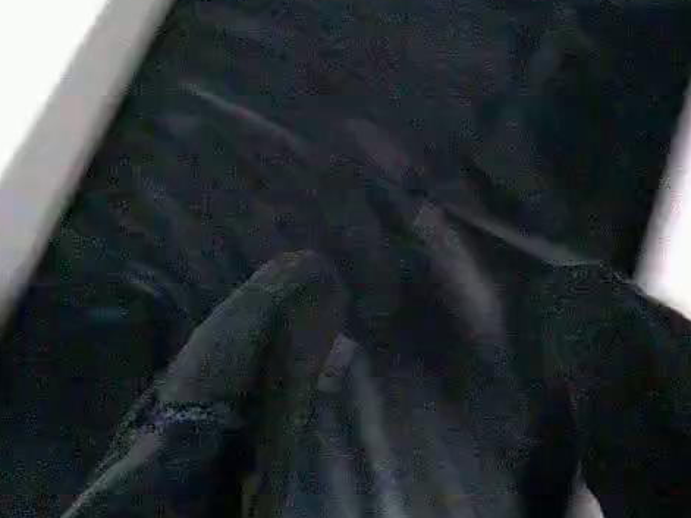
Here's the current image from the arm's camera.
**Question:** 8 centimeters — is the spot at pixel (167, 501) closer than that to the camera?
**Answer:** yes

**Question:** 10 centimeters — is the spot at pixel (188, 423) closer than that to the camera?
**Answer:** yes

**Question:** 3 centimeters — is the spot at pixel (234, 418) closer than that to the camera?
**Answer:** no

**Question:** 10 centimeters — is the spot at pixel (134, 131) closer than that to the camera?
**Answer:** no

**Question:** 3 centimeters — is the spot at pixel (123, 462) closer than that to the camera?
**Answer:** no

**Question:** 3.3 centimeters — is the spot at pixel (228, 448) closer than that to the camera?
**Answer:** no

